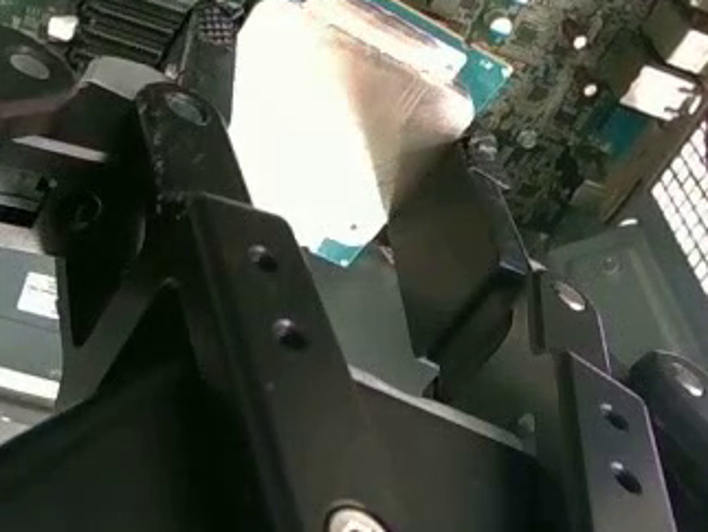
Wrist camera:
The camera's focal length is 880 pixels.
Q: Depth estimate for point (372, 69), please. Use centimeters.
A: 13.9
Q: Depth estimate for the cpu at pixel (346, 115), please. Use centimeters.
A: 14.1
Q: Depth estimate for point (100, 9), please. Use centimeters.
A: 30.6
